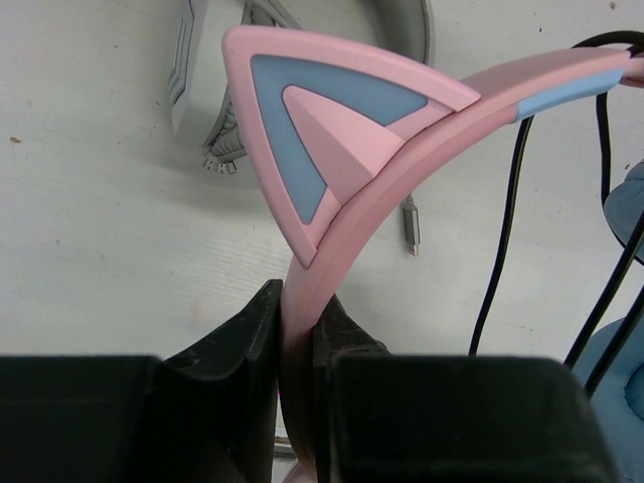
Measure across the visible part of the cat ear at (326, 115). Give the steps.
True size: about 4.0 cm
Opposite edges: (239, 26), (380, 170)
Size in pixels = sqrt((380 - 239)^2 + (170 - 26)^2) = 202 px
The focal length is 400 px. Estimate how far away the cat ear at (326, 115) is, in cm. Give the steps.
Distance = focal length * true size / size in pixels = 400 * 4.0 / 202 = 7.9 cm
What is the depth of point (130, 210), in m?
0.32
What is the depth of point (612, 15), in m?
0.37
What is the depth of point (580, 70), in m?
0.08
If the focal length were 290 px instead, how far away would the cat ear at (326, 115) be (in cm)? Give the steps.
Distance = focal length * true size / size in pixels = 290 * 4.0 / 202 = 5.7 cm
